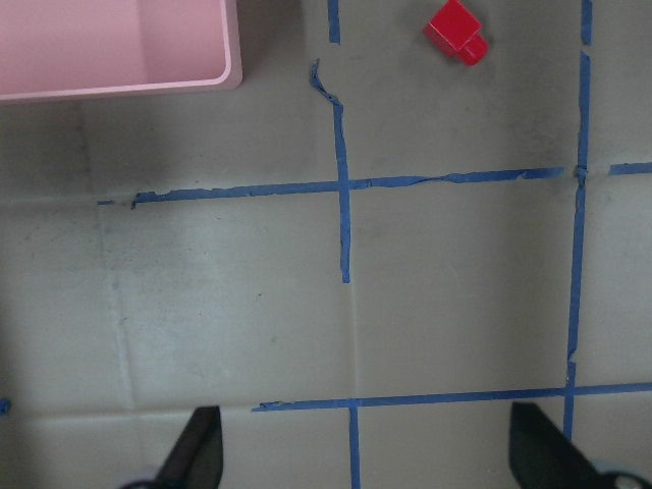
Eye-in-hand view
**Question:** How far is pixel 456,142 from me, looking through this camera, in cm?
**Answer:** 46.6 cm from the camera.

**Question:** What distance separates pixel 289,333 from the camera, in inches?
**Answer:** 20.0 in.

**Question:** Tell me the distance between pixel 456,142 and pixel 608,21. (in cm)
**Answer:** Around 17.7 cm.

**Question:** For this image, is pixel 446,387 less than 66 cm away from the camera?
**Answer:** Yes

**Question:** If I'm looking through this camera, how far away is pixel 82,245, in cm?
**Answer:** Estimated at 48.9 cm.

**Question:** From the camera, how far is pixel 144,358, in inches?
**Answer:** Looks like 20.2 in.

